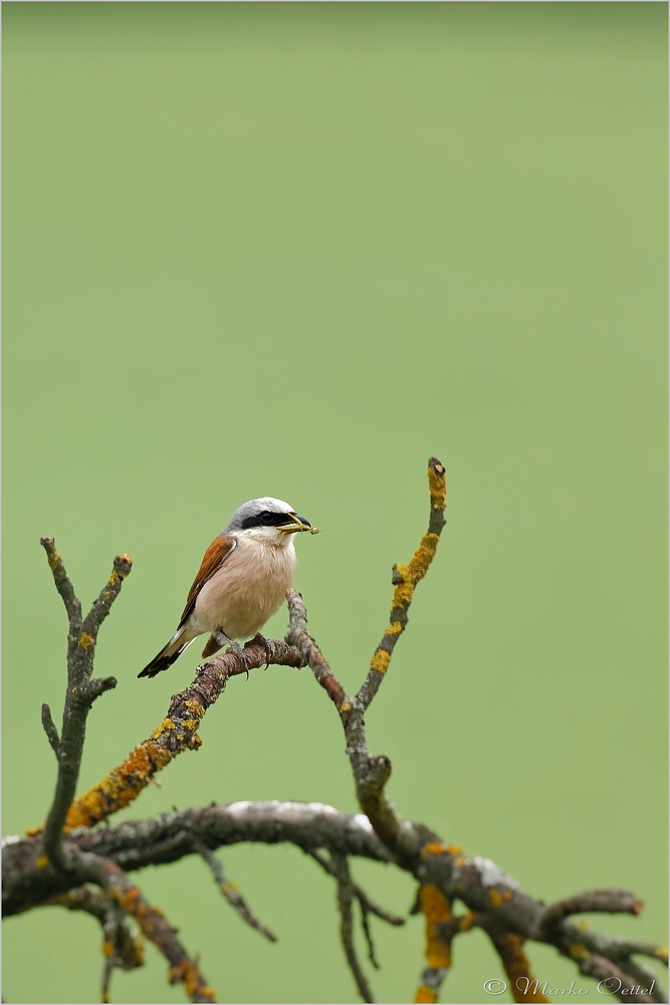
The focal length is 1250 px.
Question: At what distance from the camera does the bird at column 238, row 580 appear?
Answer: About 95.3 cm

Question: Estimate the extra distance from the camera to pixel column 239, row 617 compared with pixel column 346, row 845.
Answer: About 18.9 cm

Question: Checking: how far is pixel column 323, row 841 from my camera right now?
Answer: About 79.3 cm

